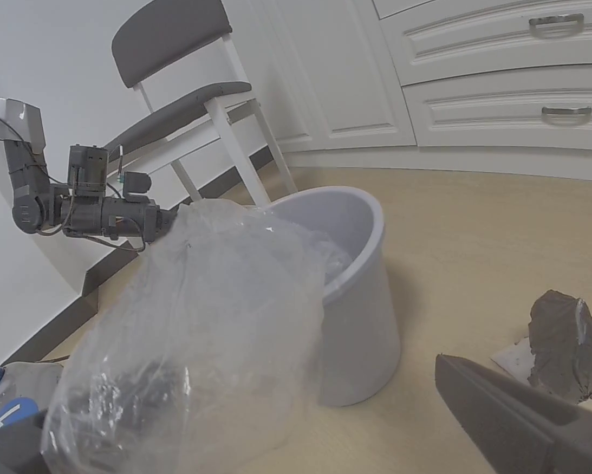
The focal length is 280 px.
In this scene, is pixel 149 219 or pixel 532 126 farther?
pixel 532 126

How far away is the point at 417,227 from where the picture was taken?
60.6cm

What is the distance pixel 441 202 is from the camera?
63.7cm

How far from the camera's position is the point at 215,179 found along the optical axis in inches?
56.26

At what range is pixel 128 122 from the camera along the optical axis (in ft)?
3.669

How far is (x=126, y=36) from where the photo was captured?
2.175ft

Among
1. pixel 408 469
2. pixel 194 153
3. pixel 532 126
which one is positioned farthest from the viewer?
pixel 194 153

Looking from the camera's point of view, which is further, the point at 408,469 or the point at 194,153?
the point at 194,153

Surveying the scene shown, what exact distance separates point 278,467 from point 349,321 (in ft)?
0.833

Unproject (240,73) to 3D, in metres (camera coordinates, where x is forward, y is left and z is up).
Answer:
(0.736, 0.165, 0.476)

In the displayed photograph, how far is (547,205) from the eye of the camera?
45.9cm

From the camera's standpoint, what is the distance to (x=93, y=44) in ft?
3.055

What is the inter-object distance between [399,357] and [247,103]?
75.9 centimetres

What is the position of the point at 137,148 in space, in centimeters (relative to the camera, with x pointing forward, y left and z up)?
(49.8, 31.6, 17.2)

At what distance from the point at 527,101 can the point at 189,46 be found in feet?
2.908

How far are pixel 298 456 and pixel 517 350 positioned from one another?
1.014 ft

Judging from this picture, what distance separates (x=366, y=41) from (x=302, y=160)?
2.100 feet

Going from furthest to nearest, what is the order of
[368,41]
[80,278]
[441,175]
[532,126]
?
1. [80,278]
2. [441,175]
3. [368,41]
4. [532,126]

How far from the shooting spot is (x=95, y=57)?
37.50 inches

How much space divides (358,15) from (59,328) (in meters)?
1.448

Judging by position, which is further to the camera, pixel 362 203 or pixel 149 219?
pixel 149 219

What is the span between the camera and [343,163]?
105.0 centimetres

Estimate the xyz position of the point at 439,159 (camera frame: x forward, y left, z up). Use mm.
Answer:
(733, -413, 220)
